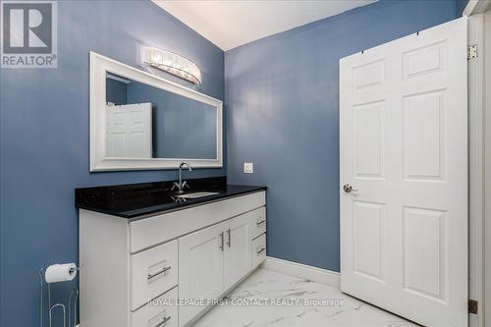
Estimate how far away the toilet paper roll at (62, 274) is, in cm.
116.4
